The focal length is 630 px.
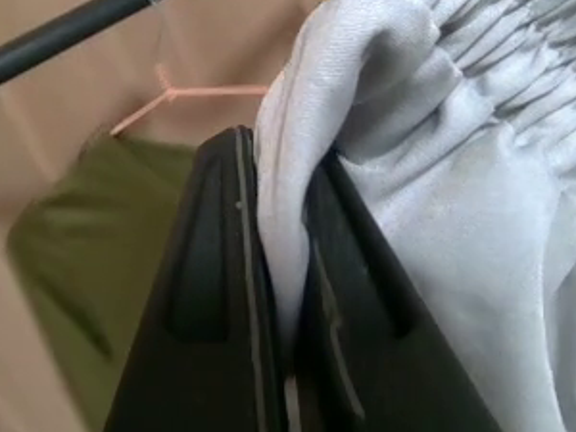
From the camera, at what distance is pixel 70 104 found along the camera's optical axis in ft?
2.029

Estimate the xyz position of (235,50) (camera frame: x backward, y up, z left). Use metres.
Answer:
(-0.706, 0.190, 0.063)

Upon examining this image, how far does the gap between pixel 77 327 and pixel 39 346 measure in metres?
0.077

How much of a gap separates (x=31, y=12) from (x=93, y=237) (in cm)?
21.6

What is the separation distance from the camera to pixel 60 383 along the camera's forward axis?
0.667m

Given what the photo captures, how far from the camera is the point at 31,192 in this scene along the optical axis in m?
0.603

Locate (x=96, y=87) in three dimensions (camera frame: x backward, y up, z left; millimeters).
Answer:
(-627, 134, 201)

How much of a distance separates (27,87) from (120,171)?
0.188 meters

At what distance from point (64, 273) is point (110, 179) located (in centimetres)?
12.3

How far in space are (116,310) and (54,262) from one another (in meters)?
0.072

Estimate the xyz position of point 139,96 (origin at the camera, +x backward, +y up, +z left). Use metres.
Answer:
(-0.658, 0.129, 0.163)

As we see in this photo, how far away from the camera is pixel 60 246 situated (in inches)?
21.25

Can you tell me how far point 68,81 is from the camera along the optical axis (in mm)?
608

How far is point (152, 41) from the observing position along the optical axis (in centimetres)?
65.0

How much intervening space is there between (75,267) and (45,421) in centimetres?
25.2

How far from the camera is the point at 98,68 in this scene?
62.2cm

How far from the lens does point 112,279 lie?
0.551 meters

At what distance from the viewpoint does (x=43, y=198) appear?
51.4 centimetres
